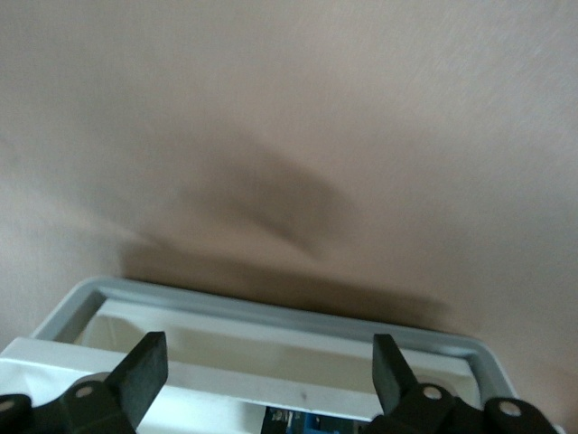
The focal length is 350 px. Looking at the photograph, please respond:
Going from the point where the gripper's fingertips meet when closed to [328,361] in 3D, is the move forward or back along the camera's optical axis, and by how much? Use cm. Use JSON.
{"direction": "forward", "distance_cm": 6.4}

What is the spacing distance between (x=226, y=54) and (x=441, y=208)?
0.140 metres

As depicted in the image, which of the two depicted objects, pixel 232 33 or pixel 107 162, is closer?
pixel 232 33

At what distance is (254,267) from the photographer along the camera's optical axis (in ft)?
0.765

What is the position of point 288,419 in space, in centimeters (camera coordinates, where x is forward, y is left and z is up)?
(17.0, 0.2, -9.7)

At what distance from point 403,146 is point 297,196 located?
0.063 metres

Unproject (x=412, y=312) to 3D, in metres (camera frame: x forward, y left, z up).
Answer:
(0.239, -0.082, -0.063)

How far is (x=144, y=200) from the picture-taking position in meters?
0.216

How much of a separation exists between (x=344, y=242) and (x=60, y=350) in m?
0.166

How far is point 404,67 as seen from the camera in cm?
16.2

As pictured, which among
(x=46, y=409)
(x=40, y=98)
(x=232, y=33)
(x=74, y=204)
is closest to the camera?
(x=46, y=409)

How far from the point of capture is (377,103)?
17.2 centimetres

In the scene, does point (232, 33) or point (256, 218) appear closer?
point (232, 33)

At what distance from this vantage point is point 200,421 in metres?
0.222

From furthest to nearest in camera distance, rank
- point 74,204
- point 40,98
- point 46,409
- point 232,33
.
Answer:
1. point 74,204
2. point 40,98
3. point 232,33
4. point 46,409

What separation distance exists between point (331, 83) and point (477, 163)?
0.086m

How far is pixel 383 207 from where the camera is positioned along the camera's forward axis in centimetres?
20.1

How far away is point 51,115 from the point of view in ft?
0.635

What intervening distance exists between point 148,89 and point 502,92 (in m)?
0.174

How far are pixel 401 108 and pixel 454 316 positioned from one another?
148mm

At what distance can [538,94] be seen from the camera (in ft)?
0.530

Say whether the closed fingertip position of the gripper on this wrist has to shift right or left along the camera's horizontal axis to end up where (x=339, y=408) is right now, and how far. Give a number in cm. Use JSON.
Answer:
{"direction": "right", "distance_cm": 3.3}

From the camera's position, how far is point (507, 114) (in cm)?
16.8

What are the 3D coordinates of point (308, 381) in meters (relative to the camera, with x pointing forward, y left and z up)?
(0.238, -0.011, -0.109)

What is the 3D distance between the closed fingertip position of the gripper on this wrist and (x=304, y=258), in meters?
0.074

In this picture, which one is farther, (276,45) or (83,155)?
(83,155)

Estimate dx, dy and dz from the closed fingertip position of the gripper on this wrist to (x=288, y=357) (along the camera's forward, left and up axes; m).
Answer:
(0.065, -0.008, -0.027)
